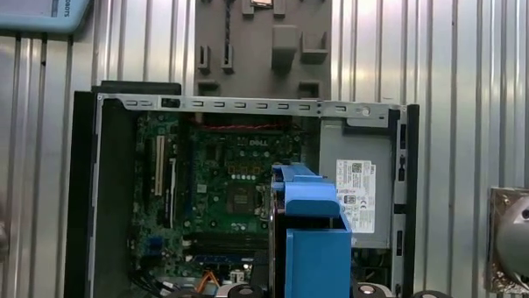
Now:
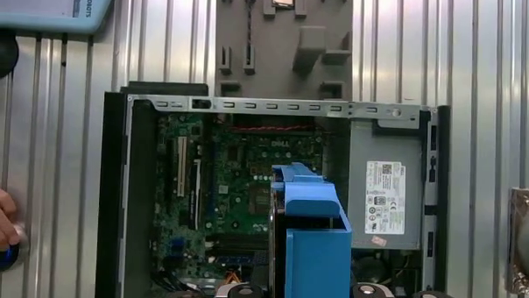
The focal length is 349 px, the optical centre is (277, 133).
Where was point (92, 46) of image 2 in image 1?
[72, 45]
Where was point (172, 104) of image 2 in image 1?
[141, 103]
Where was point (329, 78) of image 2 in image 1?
[307, 77]
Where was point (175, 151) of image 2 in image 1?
[153, 150]
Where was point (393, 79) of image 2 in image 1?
[372, 78]
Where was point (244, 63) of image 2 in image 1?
[222, 62]
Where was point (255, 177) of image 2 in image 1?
[233, 176]
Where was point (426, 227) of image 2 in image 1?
[395, 226]
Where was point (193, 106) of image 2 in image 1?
[163, 105]
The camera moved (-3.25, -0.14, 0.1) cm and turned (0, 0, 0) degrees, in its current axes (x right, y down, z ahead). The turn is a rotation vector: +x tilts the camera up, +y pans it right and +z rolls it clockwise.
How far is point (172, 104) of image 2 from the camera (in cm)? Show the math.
Same point in image 1: (141, 103)
Lens distortion: small
Without the rotation = (141, 103) rotated by (0, 0, 0) degrees = (141, 103)
Parallax in x = 141 - 172 = -31 px
Pixels from centre = 141 - 277 = -136 px
Depth = (focal length * move right - pixels from centre * move ahead) / parallax = (349 * (-3.25) - (-136) * 0.1) / (-31) = (-1134.25 - (-13.6)) / (-31) = -1120.65 / (-31) = 36.2 cm
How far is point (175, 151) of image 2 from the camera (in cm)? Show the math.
Same point in image 1: (153, 150)
Lens distortion: small
Without the rotation = (153, 150) rotated by (0, 0, 0) degrees = (153, 150)
Parallax in x = 153 - 175 = -22 px
Pixels from centre = 153 - 277 = -124 px
Depth = (focal length * move right - pixels from centre * move ahead) / parallax = (349 * (-3.25) - (-124) * 0.1) / (-22) = (-1134.25 - (-12.4)) / (-22) = -1121.85 / (-22) = 51.0 cm
